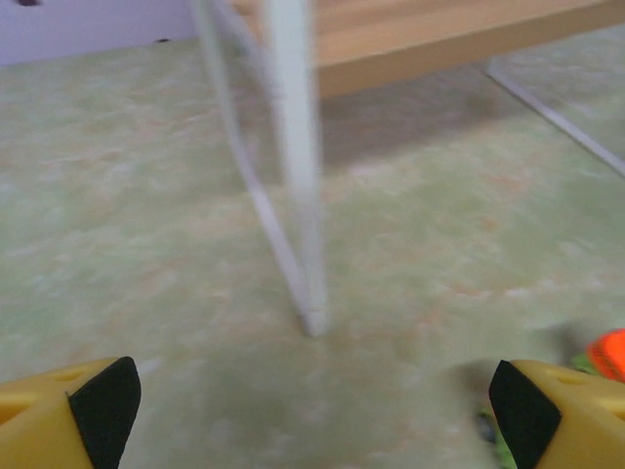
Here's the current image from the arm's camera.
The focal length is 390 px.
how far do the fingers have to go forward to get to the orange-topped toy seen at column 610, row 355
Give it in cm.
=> Approximately 6.4cm.
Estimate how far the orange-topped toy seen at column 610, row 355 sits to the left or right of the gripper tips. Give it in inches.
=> Right 5.5in.
